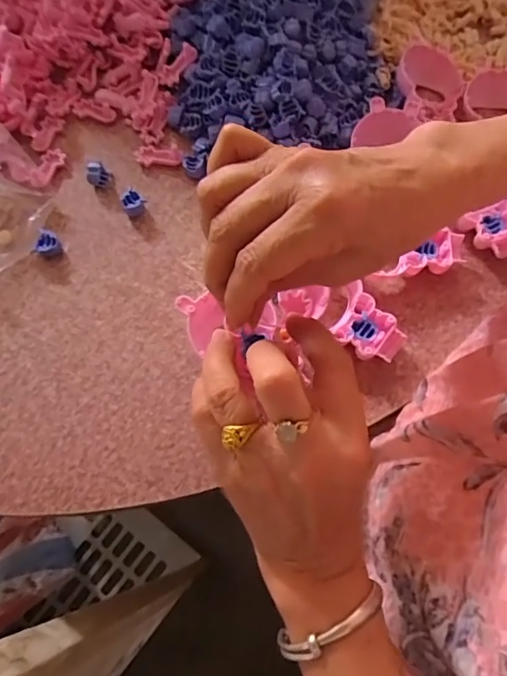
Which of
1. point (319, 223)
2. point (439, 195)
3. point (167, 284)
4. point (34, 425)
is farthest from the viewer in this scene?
point (167, 284)

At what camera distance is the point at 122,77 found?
0.459 meters

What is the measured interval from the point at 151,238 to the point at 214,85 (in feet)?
0.491

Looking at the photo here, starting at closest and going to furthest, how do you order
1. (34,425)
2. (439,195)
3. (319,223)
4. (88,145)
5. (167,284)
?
(319,223)
(439,195)
(34,425)
(167,284)
(88,145)

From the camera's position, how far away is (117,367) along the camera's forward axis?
1.171 feet

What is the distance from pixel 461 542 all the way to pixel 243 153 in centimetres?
22.9

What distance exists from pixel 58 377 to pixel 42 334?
0.038 m

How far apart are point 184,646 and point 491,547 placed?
3.036ft

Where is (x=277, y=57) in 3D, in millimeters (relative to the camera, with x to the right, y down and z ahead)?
(20, -239, 423)

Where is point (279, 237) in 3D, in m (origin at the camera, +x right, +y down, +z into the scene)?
(0.011, -0.043, 0.211)

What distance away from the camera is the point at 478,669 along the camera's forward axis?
214 millimetres

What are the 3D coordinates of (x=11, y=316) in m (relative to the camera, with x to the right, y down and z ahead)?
(-0.183, -0.016, 0.374)

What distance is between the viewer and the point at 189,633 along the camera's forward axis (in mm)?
976

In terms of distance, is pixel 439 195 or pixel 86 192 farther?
pixel 86 192

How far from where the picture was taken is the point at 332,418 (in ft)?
0.754

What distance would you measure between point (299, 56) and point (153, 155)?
0.153m

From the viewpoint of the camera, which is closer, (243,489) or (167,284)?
(243,489)

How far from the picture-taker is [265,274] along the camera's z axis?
0.721 feet

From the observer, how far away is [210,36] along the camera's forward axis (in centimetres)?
43.6

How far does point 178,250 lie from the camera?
395mm

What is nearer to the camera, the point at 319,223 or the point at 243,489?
the point at 319,223

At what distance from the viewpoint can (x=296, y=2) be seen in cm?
44.7

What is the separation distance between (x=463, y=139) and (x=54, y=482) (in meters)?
0.316
